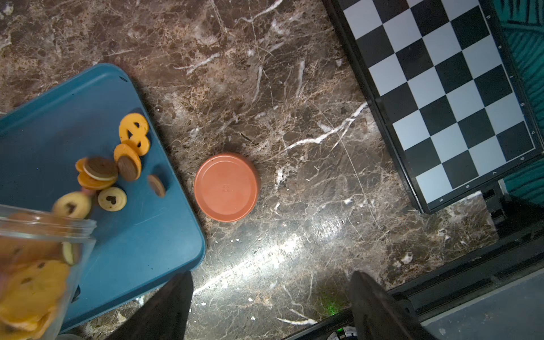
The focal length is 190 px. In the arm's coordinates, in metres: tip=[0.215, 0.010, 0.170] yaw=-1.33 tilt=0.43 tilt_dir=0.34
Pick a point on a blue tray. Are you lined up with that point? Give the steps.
Blue tray: pixel (63, 128)
Going straight down, the gripper lands at: (275, 210)
Error right in the picture ≈ -0.278 m
Error up in the picture ≈ 0.098 m
Picture right, in the arm's axes = (cos(yaw), sin(yaw)) = (cos(-1.33), sin(-1.33)) = (0.238, -0.971)
Picture up, in the arm's axes = (-sin(yaw), cos(yaw)) = (0.971, 0.238)
Move = error right * picture right + error up * picture up = -0.278 * (0.238, -0.971) + 0.098 * (0.971, 0.238) = (0.029, 0.293) m
Goal = tip + move = (0.215, 0.010) + (0.029, 0.293) = (0.244, 0.303) m
Length of the move = sqrt(0.029^2 + 0.293^2) = 0.294 m
Lined up (within 0.02 m)? 0.294 >= 0.02, so no
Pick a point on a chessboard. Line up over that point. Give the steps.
Chessboard: pixel (427, 50)
Going straight down, the gripper lands at: (275, 210)
Error right in the picture ≈ 0.166 m
Error up in the picture ≈ 0.176 m
Picture right, in the arm's axes = (cos(yaw), sin(yaw)) = (cos(-1.33), sin(-1.33)) = (0.238, -0.971)
Picture up, in the arm's axes = (-sin(yaw), cos(yaw)) = (0.971, 0.238)
Move = error right * picture right + error up * picture up = 0.166 * (0.238, -0.971) + 0.176 * (0.971, 0.238) = (0.210, -0.119) m
Goal = tip + move = (0.215, 0.010) + (0.210, -0.119) = (0.425, -0.109) m
Length of the move = sqrt(0.210^2 + (-0.119)^2) = 0.241 m
Lined up before the move (within 0.02 m)? 0.241 >= 0.02, so no
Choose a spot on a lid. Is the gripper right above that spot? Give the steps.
Lid: pixel (227, 182)
Going straight down, the gripper lands at: (275, 210)
Error right in the picture ≈ -0.059 m
Error up in the picture ≈ 0.036 m
Picture right, in the arm's axes = (cos(yaw), sin(yaw)) = (cos(-1.33), sin(-1.33)) = (0.238, -0.971)
Picture up, in the arm's axes = (-sin(yaw), cos(yaw)) = (0.971, 0.238)
Move = error right * picture right + error up * picture up = -0.059 * (0.238, -0.971) + 0.036 * (0.971, 0.238) = (0.021, 0.066) m
Goal = tip + move = (0.215, 0.010) + (0.021, 0.066) = (0.236, 0.076) m
Length of the move = sqrt(0.021^2 + 0.066^2) = 0.069 m
Lined up (within 0.02 m)? 0.069 >= 0.02, so no
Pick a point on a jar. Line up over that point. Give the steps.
Jar: pixel (46, 242)
Going straight down, the gripper lands at: (275, 210)
Error right in the picture ≈ -0.189 m
Error up in the picture ≈ -0.006 m
Picture right, in the arm's axes = (cos(yaw), sin(yaw)) = (cos(-1.33), sin(-1.33)) = (0.238, -0.971)
Picture up, in the arm's axes = (-sin(yaw), cos(yaw)) = (0.971, 0.238)
Move = error right * picture right + error up * picture up = -0.189 * (0.238, -0.971) + (-0.006) * (0.971, 0.238) = (-0.051, 0.182) m
Goal = tip + move = (0.215, 0.010) + (-0.051, 0.182) = (0.164, 0.192) m
Length of the move = sqrt((-0.051)^2 + 0.182^2) = 0.189 m
Lined up before the move (within 0.02 m)? 0.189 >= 0.02, so no
